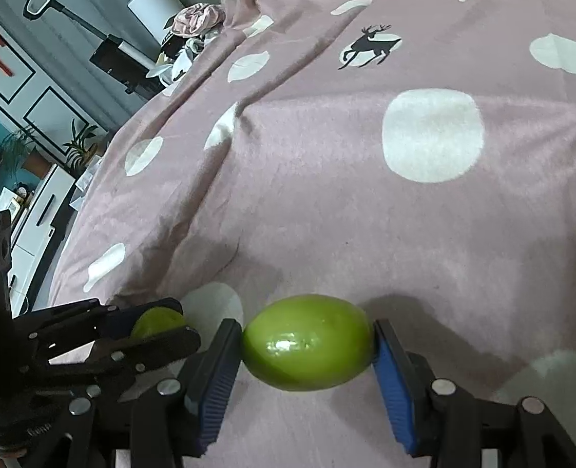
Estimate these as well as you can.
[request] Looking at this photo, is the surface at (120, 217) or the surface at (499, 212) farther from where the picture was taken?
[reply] the surface at (120, 217)
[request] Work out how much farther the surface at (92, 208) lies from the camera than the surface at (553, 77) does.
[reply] 25 centimetres
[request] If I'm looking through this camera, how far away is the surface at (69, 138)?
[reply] 190 centimetres
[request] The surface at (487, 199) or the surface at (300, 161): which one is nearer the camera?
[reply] the surface at (487, 199)
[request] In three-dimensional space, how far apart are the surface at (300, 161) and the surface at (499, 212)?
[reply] 15 centimetres
